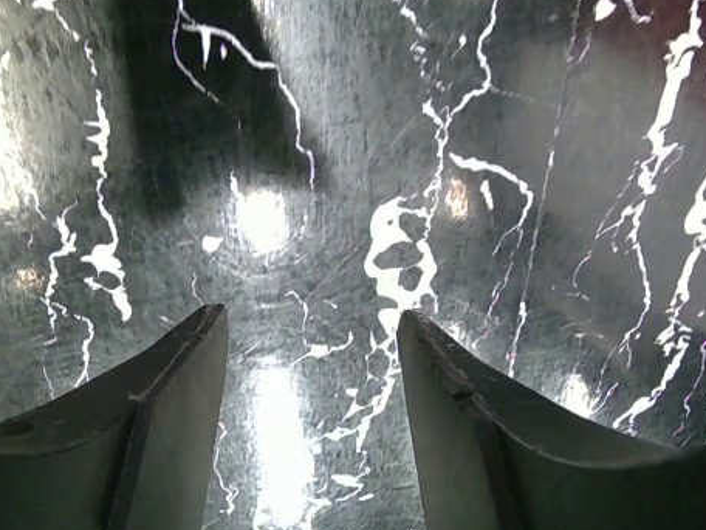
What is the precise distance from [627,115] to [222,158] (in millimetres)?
135

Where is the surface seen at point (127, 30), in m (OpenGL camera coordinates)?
(-0.055, 0.057, -0.143)

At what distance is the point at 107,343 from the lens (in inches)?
7.26

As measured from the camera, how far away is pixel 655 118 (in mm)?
208

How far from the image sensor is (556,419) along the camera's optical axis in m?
0.084

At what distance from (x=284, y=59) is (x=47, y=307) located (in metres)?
0.099

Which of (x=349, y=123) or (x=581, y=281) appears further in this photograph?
(x=581, y=281)

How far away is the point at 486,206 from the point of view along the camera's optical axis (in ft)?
0.670

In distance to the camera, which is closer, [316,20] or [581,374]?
[316,20]

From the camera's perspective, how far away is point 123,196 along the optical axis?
0.535 ft

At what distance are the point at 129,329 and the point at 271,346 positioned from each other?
1.85 inches

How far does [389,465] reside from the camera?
0.836 feet

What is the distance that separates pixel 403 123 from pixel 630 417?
0.198 m

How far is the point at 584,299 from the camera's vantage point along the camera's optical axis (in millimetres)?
242

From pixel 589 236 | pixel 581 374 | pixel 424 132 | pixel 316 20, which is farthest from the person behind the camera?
pixel 581 374

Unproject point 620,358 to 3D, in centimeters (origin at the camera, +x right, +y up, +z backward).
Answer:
(11.5, -4.0, -26.8)

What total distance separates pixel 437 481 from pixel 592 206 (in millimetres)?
145

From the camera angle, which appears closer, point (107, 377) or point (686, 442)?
point (107, 377)

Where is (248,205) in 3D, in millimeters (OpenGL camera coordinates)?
(-31, 18, -176)

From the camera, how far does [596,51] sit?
18.8 cm

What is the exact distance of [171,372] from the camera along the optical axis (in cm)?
9.8

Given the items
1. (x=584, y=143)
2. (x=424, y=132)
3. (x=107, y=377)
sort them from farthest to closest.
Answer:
1. (x=584, y=143)
2. (x=424, y=132)
3. (x=107, y=377)

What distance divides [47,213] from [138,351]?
54mm
